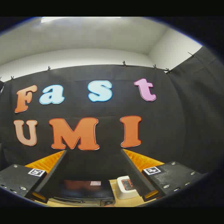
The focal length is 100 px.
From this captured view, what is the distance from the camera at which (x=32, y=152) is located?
1.948 feet

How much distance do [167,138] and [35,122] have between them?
44.86 inches

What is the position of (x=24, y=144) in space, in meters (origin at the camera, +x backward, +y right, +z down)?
(-0.594, -0.735, 0.319)

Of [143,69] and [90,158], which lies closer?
[90,158]

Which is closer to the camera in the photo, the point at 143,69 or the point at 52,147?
the point at 52,147

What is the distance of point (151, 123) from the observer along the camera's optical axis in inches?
30.80

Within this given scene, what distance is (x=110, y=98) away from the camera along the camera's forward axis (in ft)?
2.564

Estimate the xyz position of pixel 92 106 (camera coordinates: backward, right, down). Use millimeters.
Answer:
(-747, -143, -47)

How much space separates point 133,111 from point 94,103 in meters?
0.309

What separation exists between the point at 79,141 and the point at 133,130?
40.5cm

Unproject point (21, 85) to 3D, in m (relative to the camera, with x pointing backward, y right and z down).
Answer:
(-0.714, -0.907, -0.337)

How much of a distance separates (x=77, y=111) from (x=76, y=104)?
0.206 feet

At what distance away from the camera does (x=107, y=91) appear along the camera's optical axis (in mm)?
796

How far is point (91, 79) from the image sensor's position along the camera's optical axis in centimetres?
81.7

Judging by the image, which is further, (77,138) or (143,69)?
(143,69)

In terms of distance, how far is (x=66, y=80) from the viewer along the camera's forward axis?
30.92 inches

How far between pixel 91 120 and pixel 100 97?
0.216m

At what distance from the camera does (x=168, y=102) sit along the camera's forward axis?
88.6 centimetres

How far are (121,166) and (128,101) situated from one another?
57.5cm

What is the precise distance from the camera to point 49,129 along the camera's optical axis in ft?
2.155

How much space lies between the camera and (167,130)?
31.39 inches
